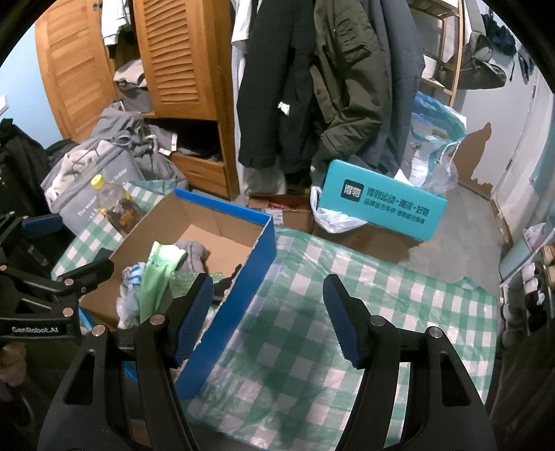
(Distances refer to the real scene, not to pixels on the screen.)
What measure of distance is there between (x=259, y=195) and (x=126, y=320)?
0.72 meters

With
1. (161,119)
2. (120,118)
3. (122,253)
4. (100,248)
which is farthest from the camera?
(161,119)

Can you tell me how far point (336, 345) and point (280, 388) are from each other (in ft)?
0.39

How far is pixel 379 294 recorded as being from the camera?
0.36 metres

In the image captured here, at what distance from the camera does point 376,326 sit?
70mm

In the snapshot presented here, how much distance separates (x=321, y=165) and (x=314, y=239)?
21.2 cm

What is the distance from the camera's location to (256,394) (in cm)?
25.1

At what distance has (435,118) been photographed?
36.2 cm

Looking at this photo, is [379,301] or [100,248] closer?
[379,301]

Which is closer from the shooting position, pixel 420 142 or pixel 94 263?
pixel 94 263

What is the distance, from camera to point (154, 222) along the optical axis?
379mm

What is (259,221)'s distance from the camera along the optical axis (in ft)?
1.12

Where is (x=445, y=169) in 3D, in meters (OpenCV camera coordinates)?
(0.484, -0.150, 0.424)

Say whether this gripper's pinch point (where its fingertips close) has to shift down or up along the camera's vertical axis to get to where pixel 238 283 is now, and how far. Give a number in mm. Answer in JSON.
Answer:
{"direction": "down", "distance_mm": 39}

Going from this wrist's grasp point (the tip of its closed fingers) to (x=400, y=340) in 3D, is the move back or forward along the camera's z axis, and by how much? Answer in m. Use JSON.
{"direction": "back", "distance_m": 0.070}

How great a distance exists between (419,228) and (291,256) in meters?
0.38

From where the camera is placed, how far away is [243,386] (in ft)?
0.85

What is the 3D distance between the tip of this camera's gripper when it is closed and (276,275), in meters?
0.26

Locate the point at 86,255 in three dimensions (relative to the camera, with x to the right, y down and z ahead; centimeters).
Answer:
(-50.0, 8.6, 42.4)

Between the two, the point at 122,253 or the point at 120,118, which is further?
the point at 120,118

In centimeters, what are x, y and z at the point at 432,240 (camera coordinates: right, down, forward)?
(84.4, 8.6, 86.4)

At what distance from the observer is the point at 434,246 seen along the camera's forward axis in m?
0.84

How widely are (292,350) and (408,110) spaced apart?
53.9cm

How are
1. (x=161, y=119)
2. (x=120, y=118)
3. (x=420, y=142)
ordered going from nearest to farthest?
(x=420, y=142) < (x=120, y=118) < (x=161, y=119)

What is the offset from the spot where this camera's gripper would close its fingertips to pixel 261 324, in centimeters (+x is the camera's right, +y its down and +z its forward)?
(-1.4, 13.0, 19.7)

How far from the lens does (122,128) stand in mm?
714

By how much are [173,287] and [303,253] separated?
24.5 cm
